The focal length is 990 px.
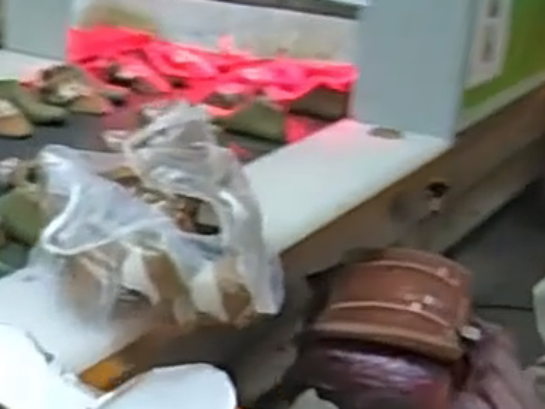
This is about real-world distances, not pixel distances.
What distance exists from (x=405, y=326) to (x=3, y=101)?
1.085m

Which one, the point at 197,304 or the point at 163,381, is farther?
the point at 197,304

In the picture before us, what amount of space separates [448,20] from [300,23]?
355mm

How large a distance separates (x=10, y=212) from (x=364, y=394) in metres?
0.660

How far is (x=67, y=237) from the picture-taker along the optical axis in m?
1.258

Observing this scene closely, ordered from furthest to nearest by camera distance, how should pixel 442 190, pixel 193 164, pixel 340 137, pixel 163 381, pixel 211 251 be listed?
pixel 442 190 → pixel 340 137 → pixel 193 164 → pixel 211 251 → pixel 163 381

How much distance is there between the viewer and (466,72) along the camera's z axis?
216.9cm

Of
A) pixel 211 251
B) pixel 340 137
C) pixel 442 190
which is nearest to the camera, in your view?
pixel 211 251

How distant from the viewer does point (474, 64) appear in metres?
2.234

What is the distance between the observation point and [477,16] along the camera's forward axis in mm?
2142

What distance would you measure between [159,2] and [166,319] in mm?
1354

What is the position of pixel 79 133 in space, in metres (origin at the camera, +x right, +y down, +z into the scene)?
(-0.447, -0.164, 2.278)

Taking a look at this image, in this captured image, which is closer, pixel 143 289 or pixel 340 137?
pixel 143 289

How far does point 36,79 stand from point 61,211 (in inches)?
50.96

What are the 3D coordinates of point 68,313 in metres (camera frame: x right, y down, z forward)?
(-0.265, 0.141, 1.267)

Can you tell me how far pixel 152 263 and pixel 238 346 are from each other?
0.926 m

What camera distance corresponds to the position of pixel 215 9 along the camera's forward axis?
241.4cm

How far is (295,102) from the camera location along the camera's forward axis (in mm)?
2566

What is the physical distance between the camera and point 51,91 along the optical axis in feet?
7.906

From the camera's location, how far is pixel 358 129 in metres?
2.074

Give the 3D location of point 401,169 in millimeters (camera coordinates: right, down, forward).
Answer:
(263, -72, 2063)

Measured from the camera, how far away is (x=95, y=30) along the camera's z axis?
2592 millimetres

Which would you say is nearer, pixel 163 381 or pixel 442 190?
pixel 163 381
